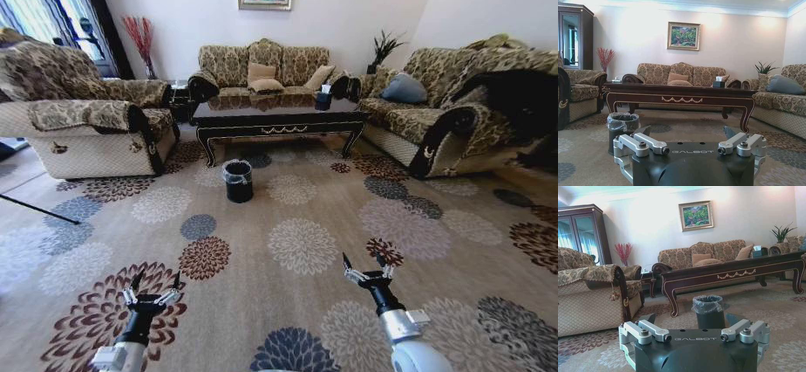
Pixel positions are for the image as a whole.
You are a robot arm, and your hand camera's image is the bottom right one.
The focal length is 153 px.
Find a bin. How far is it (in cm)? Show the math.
Location: (708, 310)
Edge pixels: (695, 313), (723, 311)
Size in the image = sqrt((723 - 695)**2 + (313 - 311)**2) = 28 px
Actual size ~ 20.2 cm
Distance = focal length * actual size / size in the image = 153 * 20.2 / 28 = 110.4 cm
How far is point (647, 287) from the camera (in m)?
3.587
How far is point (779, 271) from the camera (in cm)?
168.3
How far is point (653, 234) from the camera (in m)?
3.665
